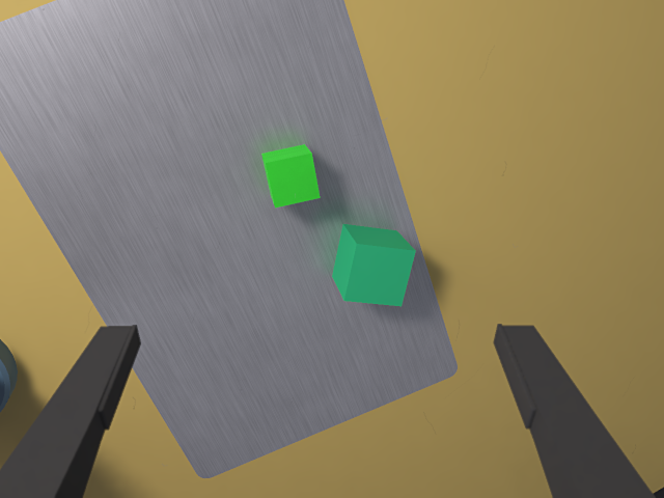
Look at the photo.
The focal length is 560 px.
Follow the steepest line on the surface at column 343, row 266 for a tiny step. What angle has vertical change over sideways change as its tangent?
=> approximately 90°
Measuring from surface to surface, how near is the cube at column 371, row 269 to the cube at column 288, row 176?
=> approximately 4.1 cm
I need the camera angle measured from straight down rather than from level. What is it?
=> approximately 24°
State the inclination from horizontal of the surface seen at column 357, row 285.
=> approximately 0°
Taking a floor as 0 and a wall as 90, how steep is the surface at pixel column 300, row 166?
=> approximately 0°
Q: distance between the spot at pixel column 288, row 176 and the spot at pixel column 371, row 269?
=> approximately 9.3 cm
